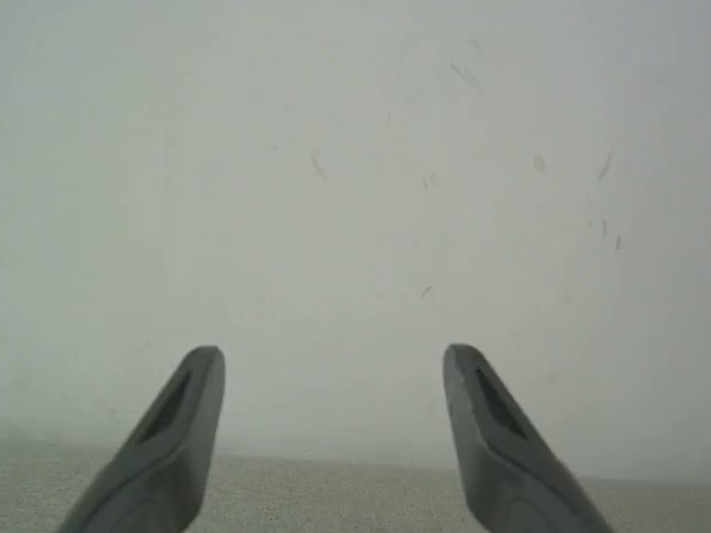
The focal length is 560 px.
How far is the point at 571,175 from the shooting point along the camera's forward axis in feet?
1.702

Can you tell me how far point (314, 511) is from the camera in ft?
1.244

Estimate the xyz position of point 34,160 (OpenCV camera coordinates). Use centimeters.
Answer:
(-27.2, -9.0, 47.6)

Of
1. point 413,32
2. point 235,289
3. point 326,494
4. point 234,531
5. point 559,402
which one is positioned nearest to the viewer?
point 234,531

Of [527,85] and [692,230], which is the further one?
[692,230]

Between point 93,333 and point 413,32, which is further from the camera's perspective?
point 93,333

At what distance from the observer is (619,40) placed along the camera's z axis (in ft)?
1.599

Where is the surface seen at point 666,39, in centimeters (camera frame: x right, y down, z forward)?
(27.2, -19.9, 49.0)

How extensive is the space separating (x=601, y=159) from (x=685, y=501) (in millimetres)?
301

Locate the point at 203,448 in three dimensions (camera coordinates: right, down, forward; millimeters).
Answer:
(-24, 28, 87)

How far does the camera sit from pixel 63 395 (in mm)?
540

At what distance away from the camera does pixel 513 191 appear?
0.519 m

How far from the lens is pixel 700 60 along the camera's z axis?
1.635 feet

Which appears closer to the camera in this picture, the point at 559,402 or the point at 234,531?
the point at 234,531

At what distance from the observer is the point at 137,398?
546 millimetres

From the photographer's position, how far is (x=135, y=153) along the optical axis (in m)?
0.482

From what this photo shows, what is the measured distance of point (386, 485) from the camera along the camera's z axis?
42.5 cm

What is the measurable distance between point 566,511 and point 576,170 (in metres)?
0.500

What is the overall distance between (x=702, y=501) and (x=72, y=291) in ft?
1.878

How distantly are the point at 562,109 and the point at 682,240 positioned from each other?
184mm

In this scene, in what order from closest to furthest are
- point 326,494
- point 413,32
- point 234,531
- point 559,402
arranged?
point 234,531, point 326,494, point 413,32, point 559,402

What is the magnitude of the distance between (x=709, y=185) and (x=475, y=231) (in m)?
0.229

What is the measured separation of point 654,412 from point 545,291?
0.199 m
